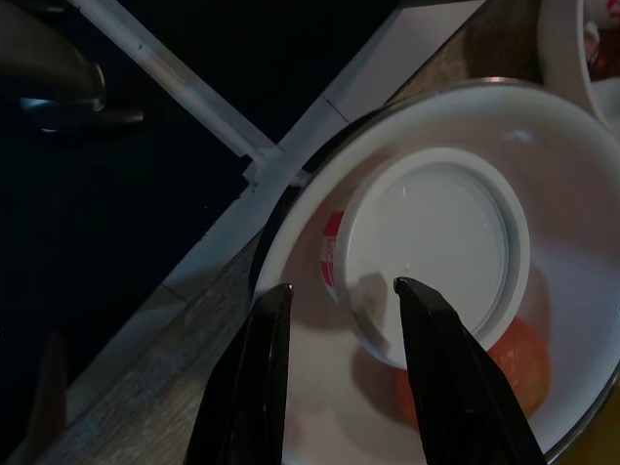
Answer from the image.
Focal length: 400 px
what is distance of the lidded white tub at (x=427, y=251) to the camera
Use m.
Answer: 0.127
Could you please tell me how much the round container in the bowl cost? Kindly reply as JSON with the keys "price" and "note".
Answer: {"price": null, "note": "The price can't be told from this photo."}
What's the depth of the spot at pixel (x=319, y=168) in this frame in m?
Answer: 0.109
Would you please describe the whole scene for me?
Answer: Two dark gripper fingers reach over a large pale bowl holding a white-lidded tub and a rounded reddish-orange item. The bowl rests on a brownish surface, with part of another pale container at the upper right. The lighting is dim, and the area to the left is very dark, with a pale bar running across it.
the depth at the spot at pixel (x=439, y=164) in m?
Answer: 0.118
At what distance from the camera does the spot at pixel (x=425, y=87) appear in m?
Answer: 0.179
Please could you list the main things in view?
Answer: Gripper fingers, large bowl, white-lidded tub, reddish-orange round item, another pale container, pale bar
